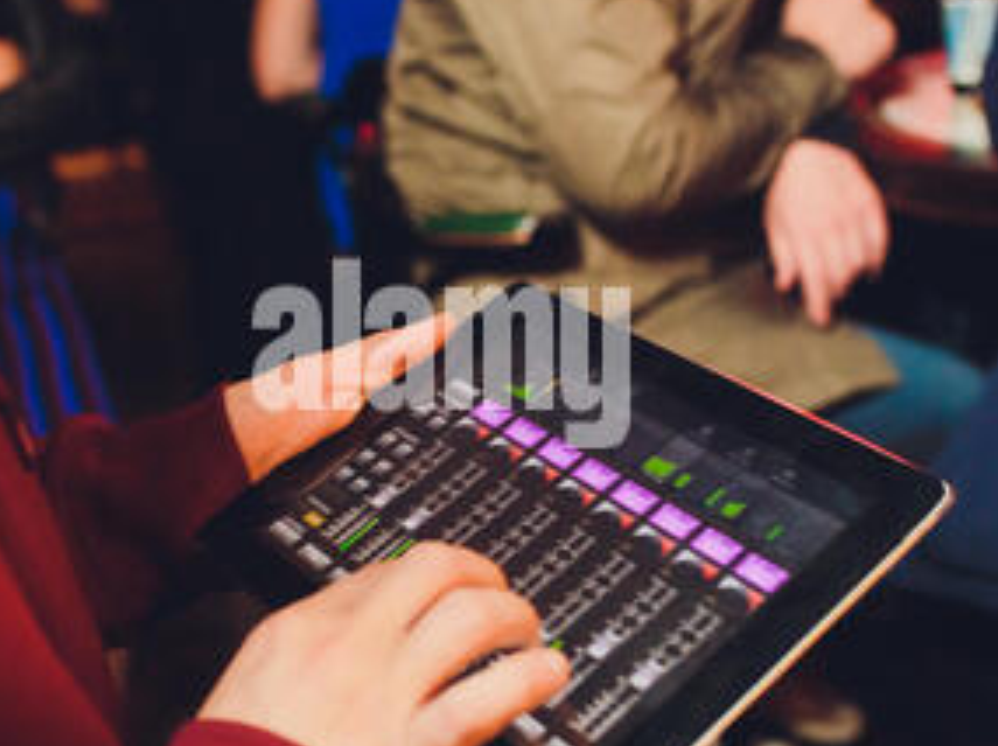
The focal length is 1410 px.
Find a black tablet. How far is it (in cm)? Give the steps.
Position in the image: (604, 541)
Opposite edges: (281, 471), (856, 597)
Span in the image = sqrt((856 - 281)^2 + (597 - 471)^2) = 589 px
Real span ≈ 21.0 cm
Depth = focal length * real span / span in the image = 1410 * 21.0 / 589 = 50.3 cm
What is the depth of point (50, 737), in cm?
43.7
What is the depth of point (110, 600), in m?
0.617
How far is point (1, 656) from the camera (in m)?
0.422
